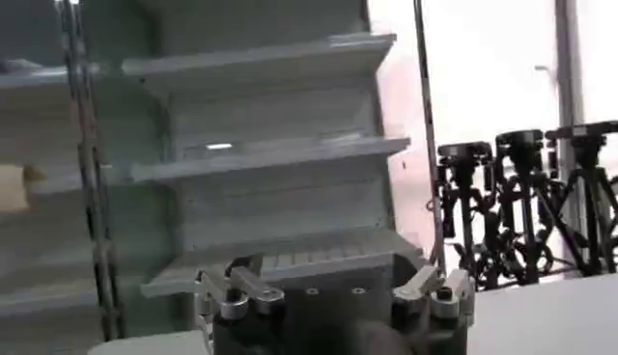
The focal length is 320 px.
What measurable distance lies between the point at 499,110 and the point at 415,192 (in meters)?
0.680

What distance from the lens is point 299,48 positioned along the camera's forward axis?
1.051 meters

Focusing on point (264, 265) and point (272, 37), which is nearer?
point (264, 265)

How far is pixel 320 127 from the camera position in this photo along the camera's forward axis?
1.401 m

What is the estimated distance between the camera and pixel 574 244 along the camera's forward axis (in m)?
1.235

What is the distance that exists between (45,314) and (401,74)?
6.171 feet

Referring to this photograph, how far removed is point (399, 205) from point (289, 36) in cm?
90.5

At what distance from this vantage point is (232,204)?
1.344 m

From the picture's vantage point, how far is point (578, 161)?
1.263m

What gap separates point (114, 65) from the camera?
99.4 centimetres

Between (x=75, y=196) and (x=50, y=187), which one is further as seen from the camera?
(x=75, y=196)

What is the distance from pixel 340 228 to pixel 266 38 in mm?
888

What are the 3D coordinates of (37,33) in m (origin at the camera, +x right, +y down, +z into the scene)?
(-0.846, -0.460, 0.983)

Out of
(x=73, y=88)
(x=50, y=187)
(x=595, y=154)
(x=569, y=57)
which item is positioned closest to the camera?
(x=73, y=88)

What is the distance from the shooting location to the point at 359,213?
1380 mm

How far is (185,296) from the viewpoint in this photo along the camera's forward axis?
4.290ft

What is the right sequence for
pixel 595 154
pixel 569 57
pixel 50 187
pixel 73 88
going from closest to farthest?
pixel 73 88, pixel 50 187, pixel 595 154, pixel 569 57

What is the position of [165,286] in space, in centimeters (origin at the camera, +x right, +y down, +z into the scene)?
(-44.6, 32.4, 98.0)

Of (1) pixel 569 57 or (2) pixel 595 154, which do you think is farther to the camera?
(1) pixel 569 57

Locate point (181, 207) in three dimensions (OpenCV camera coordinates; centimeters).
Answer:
(-54.0, 11.1, 133.3)

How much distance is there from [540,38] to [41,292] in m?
2.438

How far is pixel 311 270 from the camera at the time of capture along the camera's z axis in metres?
1.007

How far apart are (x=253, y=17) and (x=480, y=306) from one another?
53.77 inches
